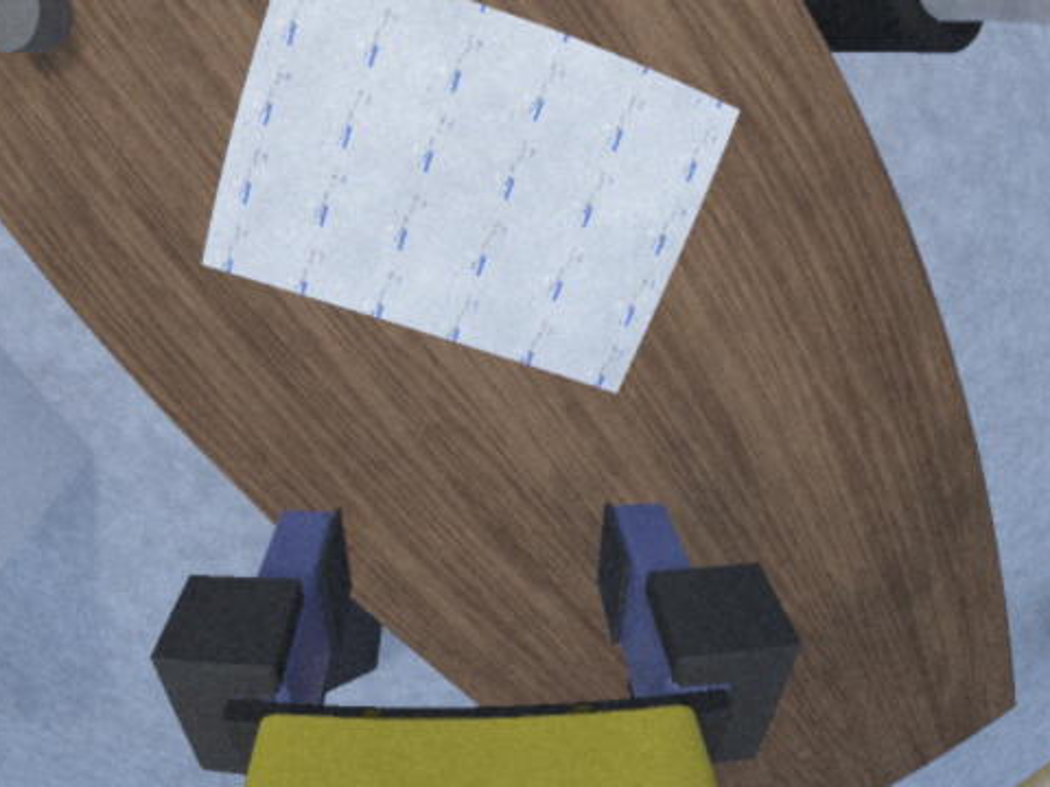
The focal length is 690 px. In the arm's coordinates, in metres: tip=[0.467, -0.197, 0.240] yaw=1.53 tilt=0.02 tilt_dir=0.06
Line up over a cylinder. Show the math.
Cylinder: pixel (27, 25)
Going straight down, the gripper lands at: (466, 252)
Error right in the picture ≈ -0.264 m
Error up in the picture ≈ 0.175 m
Picture right, in the arm's axes = (cos(yaw), sin(yaw)) = (cos(1.53), sin(1.53)) = (0.041, 0.999)
Picture up, in the arm's axes = (-sin(yaw), cos(yaw)) = (-0.999, 0.041)
Move = error right × picture right + error up × picture up = -0.264 × (0.041, 0.999) + 0.175 × (-0.999, 0.041) = (-0.186, -0.257) m
Target = tip + move = (0.467, -0.197) + (-0.186, -0.257) = (0.281, -0.454) m
Distance to move = √((-0.186)² + (-0.257)²) = 0.317 m
Lined up before moving (within 0.02 m)? 0.317 ≥ 0.02, so no
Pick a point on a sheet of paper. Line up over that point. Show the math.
Sheet of paper: pixel (464, 178)
Going straight down, the gripper lands at: (466, 252)
Error right in the picture ≈ -0.001 m
Error up in the picture ≈ 0.048 m
Picture right, in the arm's axes = (cos(yaw), sin(yaw)) = (cos(1.53), sin(1.53)) = (0.041, 0.999)
Picture up, in the arm's axes = (-sin(yaw), cos(yaw)) = (-0.999, 0.041)
Move = error right × picture right + error up × picture up = -0.001 × (0.041, 0.999) + 0.048 × (-0.999, 0.041) = (-0.048, 0.001) m
Target = tip + move = (0.467, -0.197) + (-0.048, 0.001) = (0.419, -0.196) m
Distance to move = √((-0.048)² + 0.001²) = 0.048 m
Lined up before moving (within 0.02 m)? 0.048 ≥ 0.02, so no
